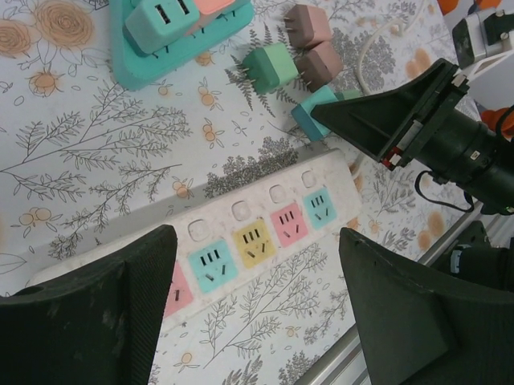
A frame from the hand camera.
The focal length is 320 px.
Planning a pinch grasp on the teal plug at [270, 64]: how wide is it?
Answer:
Approximately 50 mm
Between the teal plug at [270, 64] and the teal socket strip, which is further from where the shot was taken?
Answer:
The teal plug
